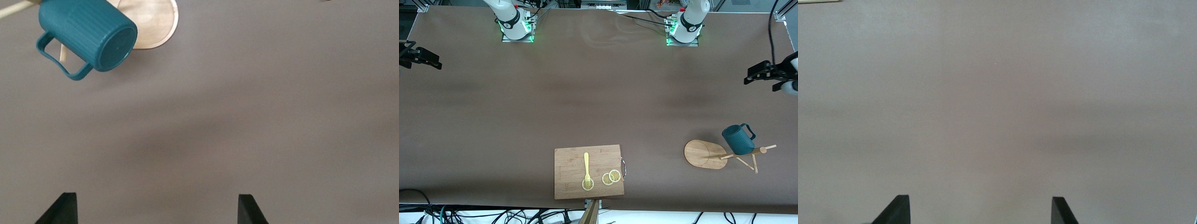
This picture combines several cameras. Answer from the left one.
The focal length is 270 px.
Are my fingertips within 43 centimetres of the cup located at (89, 33)?
1. Yes
2. No
1. Yes

